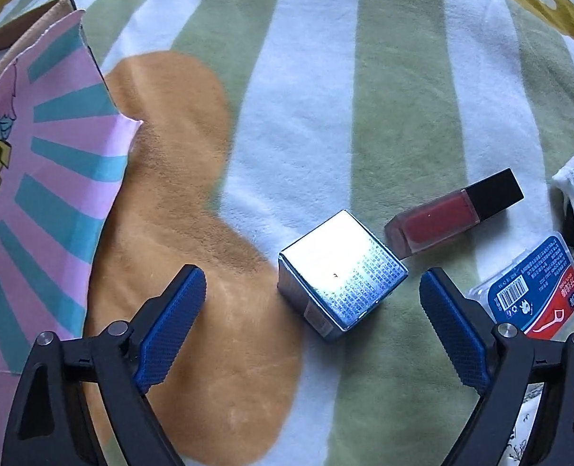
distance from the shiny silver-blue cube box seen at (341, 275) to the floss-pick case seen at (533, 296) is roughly 9 cm
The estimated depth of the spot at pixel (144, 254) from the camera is 13 cm.
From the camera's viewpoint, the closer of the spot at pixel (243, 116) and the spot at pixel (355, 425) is the spot at pixel (355, 425).
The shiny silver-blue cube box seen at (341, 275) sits 10 cm from the camera.
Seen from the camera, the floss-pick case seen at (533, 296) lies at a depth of 10 cm.
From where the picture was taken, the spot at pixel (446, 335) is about 9 cm away.
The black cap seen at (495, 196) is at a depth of 12 cm.
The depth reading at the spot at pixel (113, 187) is 13 cm.
